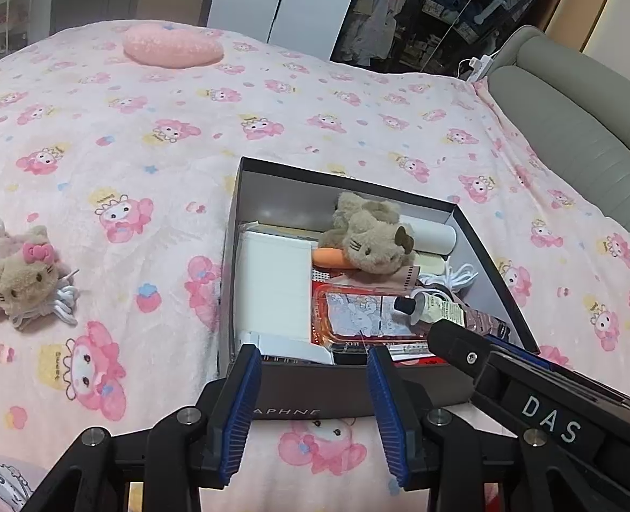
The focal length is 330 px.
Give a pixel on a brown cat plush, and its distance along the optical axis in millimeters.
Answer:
[370, 237], 324 millimeters

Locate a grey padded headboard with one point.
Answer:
[609,135]

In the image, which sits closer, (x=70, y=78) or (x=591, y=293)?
(x=591, y=293)

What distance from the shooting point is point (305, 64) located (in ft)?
3.07

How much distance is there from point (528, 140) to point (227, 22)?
167.5 centimetres

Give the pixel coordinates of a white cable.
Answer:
[62, 304]

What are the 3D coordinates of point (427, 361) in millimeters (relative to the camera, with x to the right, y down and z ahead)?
(104, 97, 282)

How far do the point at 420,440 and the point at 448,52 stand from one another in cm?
225.8

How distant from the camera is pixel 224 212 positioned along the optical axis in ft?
1.34

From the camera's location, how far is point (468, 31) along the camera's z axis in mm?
1560

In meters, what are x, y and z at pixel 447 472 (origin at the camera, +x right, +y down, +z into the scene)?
(0.029, 0.046, 0.056)

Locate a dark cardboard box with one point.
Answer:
(487, 265)

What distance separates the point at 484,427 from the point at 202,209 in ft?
1.43

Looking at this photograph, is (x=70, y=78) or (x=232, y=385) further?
(x=70, y=78)

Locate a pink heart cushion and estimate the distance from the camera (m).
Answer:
[174, 46], 0.672 m

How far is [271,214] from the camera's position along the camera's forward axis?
1.299 feet

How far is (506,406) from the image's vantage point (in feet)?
0.26

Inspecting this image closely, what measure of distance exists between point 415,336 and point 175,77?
0.76 meters

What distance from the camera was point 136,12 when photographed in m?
1.42

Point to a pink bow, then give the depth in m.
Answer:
(39, 253), 0.219 m

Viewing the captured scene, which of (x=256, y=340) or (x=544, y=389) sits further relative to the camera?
(x=256, y=340)

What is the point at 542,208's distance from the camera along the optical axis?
1.870 feet

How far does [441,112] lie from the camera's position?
854mm
